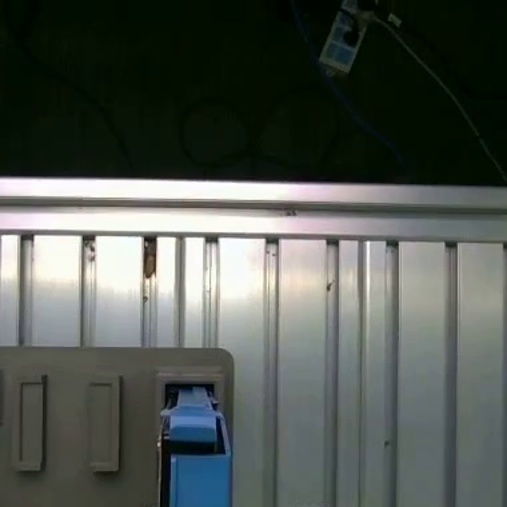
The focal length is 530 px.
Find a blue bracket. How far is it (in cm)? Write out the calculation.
Pixel: (200, 474)
Endpoints: (170, 461), (230, 457)
Span in the image = √((230 - 170)² + (461 - 457)²) = 60 px
Actual span ≈ 2.1 cm
Distance = focal length × actual span / span in the image = 530 × 2.1 / 60 = 18.6 cm
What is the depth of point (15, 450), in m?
0.32
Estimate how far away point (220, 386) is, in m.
0.32
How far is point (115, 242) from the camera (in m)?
0.34
